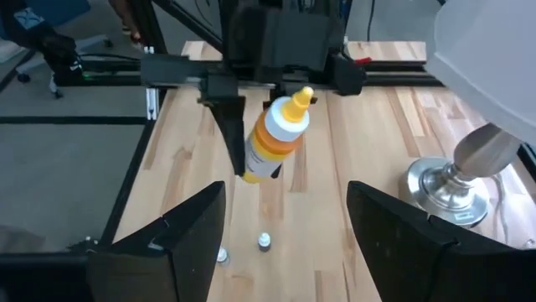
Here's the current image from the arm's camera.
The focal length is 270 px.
**Question for the scene: gripper goes 5cm ahead in its facing direction — is the yellow-capped orange bottle still beyond it?**
Yes.

**Where does the yellow-capped orange bottle sit laterally compared with the fingertips, in cm? Leave out the unit. Count left as positive.**
+0.6

